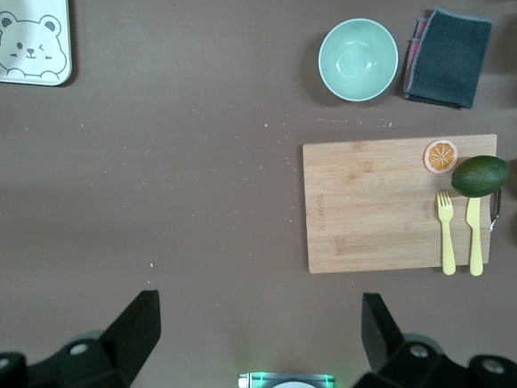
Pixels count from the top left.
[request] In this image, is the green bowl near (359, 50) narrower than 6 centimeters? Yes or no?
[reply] No
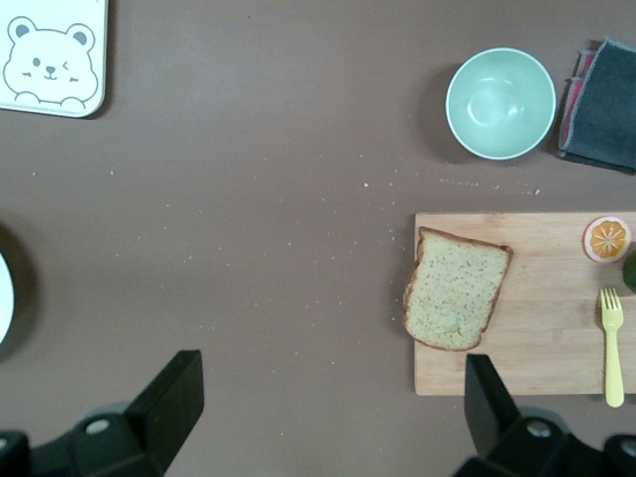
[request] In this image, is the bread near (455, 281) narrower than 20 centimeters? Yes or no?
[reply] Yes
